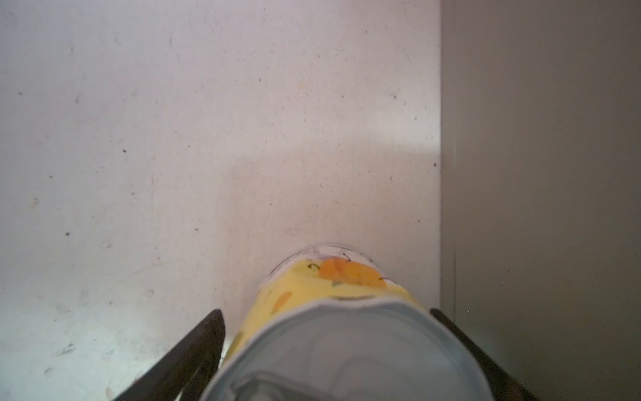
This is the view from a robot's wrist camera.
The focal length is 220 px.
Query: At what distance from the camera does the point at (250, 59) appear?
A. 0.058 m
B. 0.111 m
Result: B.
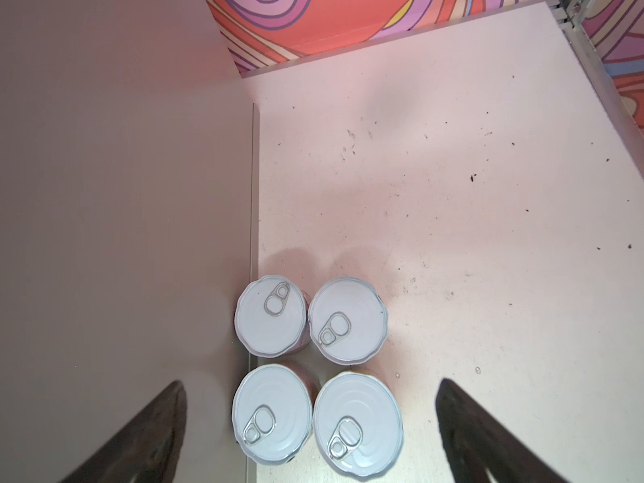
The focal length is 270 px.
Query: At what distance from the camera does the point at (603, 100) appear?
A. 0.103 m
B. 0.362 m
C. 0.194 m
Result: B.
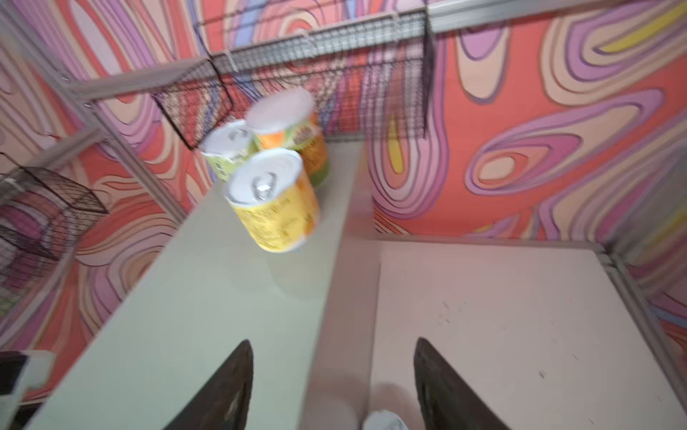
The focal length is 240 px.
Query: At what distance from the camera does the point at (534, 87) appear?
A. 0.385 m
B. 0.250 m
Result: A.
